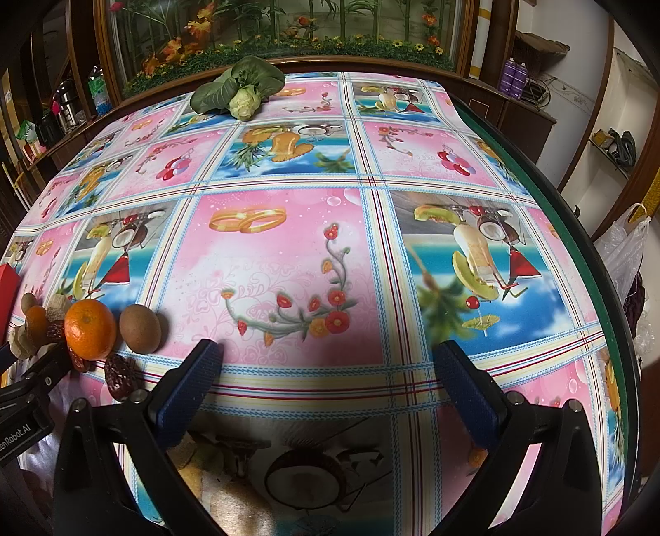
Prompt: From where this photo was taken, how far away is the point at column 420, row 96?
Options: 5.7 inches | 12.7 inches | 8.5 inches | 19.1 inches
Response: 12.7 inches

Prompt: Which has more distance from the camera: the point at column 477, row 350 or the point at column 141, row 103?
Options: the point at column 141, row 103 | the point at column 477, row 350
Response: the point at column 141, row 103

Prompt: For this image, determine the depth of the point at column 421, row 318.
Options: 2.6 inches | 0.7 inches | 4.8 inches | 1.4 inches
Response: 4.8 inches

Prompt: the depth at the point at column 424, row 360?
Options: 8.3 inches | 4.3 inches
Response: 4.3 inches

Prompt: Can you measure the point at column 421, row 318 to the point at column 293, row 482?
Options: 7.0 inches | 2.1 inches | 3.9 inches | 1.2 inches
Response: 3.9 inches

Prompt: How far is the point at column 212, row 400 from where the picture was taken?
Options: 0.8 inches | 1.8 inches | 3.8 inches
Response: 3.8 inches

